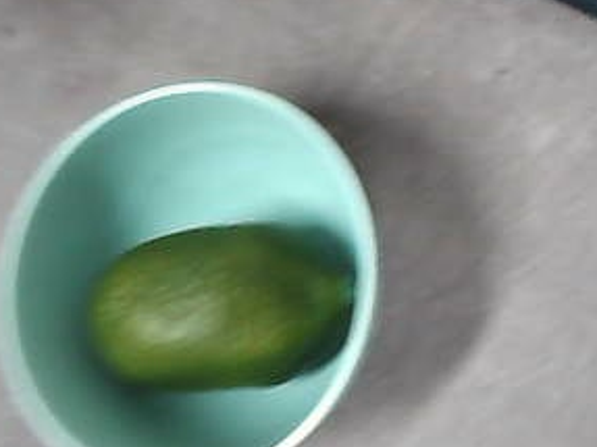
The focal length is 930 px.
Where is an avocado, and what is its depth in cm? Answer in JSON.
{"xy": [215, 304], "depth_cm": 28.1}
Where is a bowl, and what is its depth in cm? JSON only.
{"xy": [177, 142], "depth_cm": 30.6}
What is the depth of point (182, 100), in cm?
28.9
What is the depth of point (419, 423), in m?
0.300
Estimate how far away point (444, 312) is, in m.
0.302
